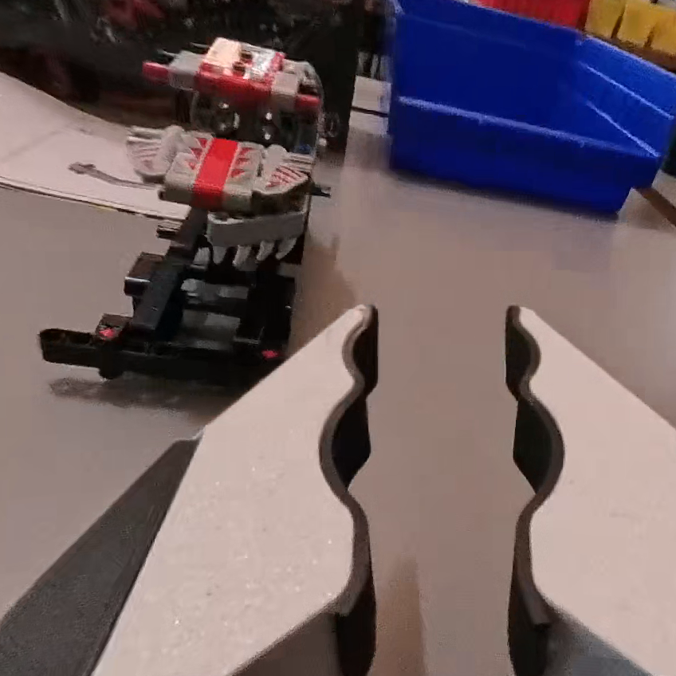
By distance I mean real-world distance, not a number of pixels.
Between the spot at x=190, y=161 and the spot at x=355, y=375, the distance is 12.0 centimetres.
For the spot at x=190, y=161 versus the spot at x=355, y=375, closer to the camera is the spot at x=355, y=375.
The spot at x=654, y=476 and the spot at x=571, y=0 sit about 192.3 centimetres from each other.
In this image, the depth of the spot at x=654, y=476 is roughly 8.0 centimetres.
